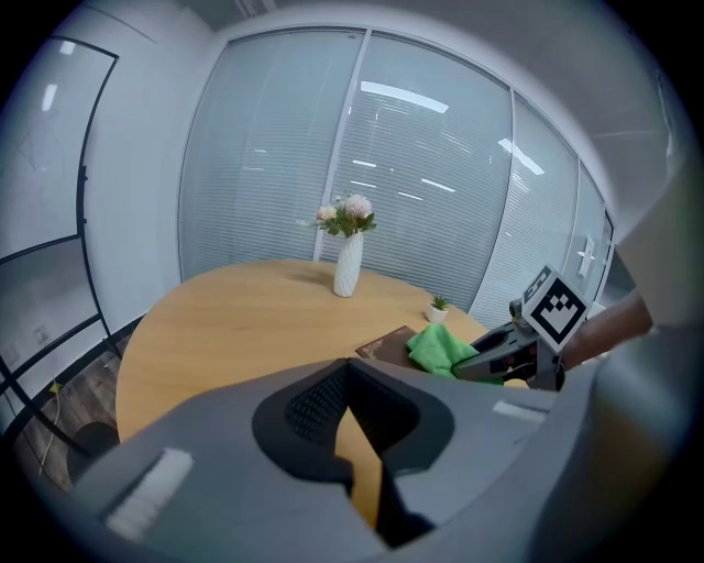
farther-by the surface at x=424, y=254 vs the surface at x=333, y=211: 49.5 centimeters
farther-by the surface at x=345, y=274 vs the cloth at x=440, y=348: 26.4 centimeters
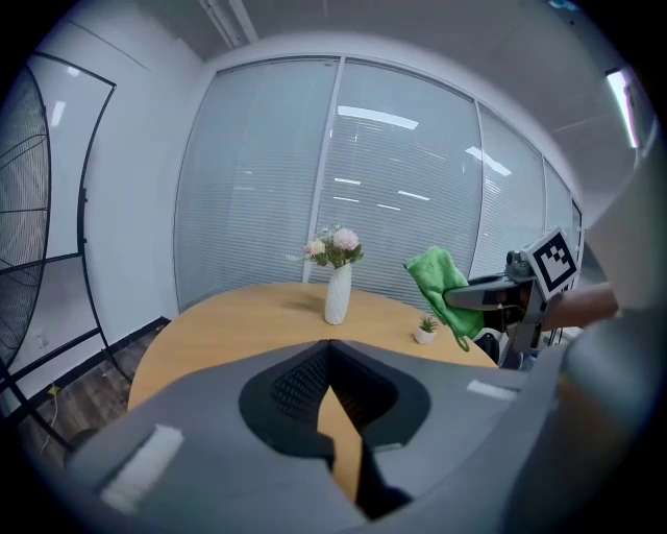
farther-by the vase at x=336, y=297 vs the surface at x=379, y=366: 39.4 centimeters
